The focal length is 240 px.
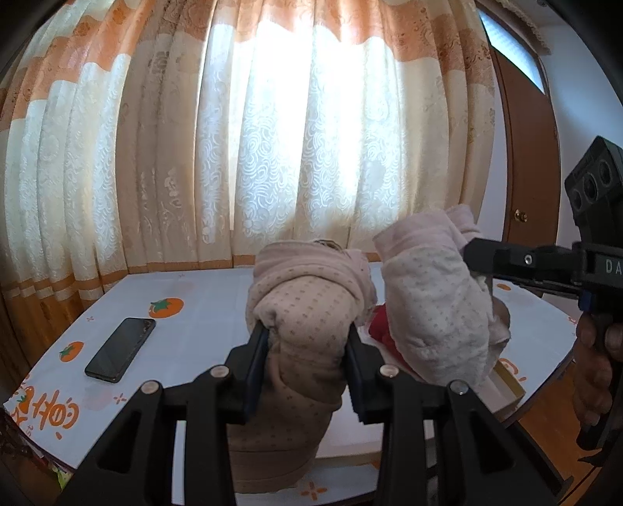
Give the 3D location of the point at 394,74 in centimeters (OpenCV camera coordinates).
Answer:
(26.5, -56.4, 49.5)

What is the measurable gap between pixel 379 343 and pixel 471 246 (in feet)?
0.821

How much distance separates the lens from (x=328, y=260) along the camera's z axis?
0.124 m

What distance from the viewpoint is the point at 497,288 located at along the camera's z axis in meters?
0.480

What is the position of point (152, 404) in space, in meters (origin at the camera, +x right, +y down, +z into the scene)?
(-0.050, 0.045, 0.056)

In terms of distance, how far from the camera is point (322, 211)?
59.4cm

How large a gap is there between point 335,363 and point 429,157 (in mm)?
684

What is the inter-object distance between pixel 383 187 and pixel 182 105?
1.860ft

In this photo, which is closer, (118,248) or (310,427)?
(310,427)

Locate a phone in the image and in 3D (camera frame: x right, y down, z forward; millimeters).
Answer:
[120, 348], at (-279, 125, 265)

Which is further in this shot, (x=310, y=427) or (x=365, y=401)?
(x=310, y=427)

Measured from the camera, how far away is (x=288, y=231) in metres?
0.611

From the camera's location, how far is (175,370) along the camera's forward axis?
0.837 ft

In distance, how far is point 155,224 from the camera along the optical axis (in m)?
0.524

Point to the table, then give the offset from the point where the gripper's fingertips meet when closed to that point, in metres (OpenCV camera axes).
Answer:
(201, 311), offset (-0.189, 0.049, 0.275)

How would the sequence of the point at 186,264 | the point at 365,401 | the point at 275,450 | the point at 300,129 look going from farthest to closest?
the point at 186,264, the point at 300,129, the point at 275,450, the point at 365,401

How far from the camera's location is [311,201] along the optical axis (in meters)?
0.576

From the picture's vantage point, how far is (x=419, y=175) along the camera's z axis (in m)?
0.594

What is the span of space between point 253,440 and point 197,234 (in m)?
0.560
